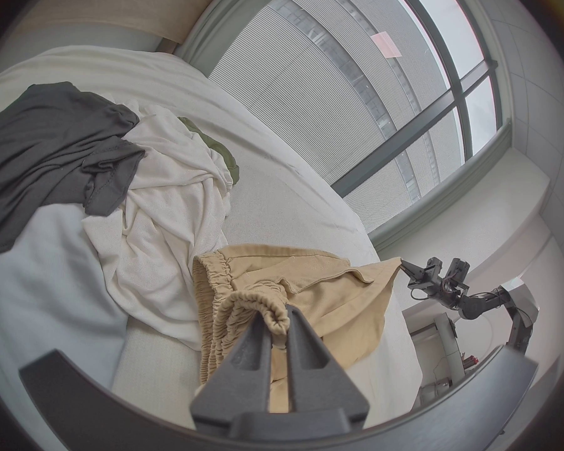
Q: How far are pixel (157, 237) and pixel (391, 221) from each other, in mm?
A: around 1973 millimeters
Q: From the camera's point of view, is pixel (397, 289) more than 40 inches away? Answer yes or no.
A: yes
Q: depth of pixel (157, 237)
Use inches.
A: around 4 inches
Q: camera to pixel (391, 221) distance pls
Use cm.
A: around 159 centimeters
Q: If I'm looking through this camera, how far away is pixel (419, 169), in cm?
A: around 125 centimeters
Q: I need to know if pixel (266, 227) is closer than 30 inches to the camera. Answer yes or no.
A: yes
